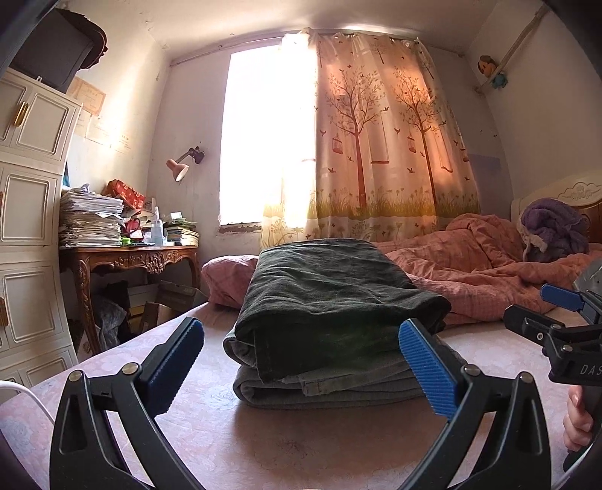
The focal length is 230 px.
lens-to-spot at x=172, y=216 distance ... 1.3 m
depth gap the spot at x=454, y=205 vs the spot at x=291, y=250 ... 0.8 m
depth at the spot at x=269, y=153 ... 1.4 m
the spot at x=267, y=207 distance to camera ... 1.3 m
depth reading for the spot at x=245, y=233 ... 1.4 m
measured depth of the spot at x=401, y=299 ... 0.3 m
